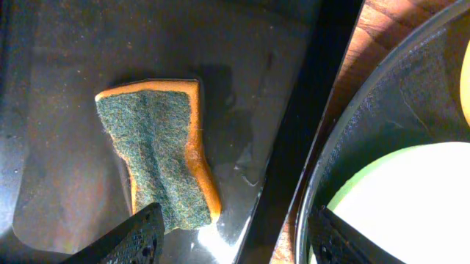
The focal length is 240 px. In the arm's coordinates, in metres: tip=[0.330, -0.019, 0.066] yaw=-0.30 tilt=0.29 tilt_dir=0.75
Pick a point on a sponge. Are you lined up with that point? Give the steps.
Sponge: at (158, 158)
Where the gripper would land: (220, 160)
Offset right in the picture ≈ -0.036 m
Offset up in the picture ≈ 0.011 m
Picture right, in the arm's axes = (cos(yaw), sin(yaw)) = (cos(-0.30), sin(-0.30)) = (0.955, -0.296)
Picture up, in the arm's axes = (-sin(yaw), cos(yaw)) = (0.296, 0.955)
Move = offset right × picture right + offset up × picture up = -0.036 × (0.955, -0.296) + 0.011 × (0.296, 0.955) = (-0.031, 0.021) m
New position = tip + move = (0.330, -0.019) + (-0.031, 0.021) = (0.299, 0.002) m
Length of the move = √((-0.031)² + 0.021²) = 0.037 m
Lined up (within 0.02 m)? 0.037 ≥ 0.02, so no
